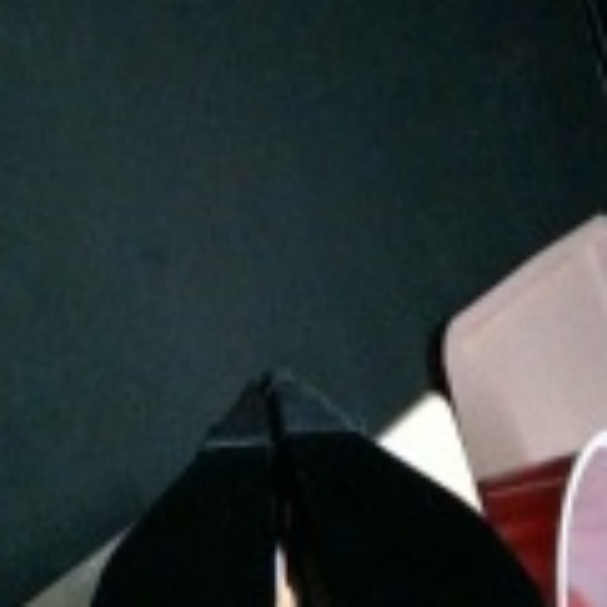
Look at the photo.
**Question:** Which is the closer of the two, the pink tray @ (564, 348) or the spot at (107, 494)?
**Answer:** The spot at (107, 494)

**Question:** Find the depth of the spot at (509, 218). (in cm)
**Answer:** 50.5 cm

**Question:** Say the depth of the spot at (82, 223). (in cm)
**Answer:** 31.1 cm

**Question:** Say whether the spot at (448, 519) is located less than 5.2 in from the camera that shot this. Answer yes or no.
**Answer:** Yes

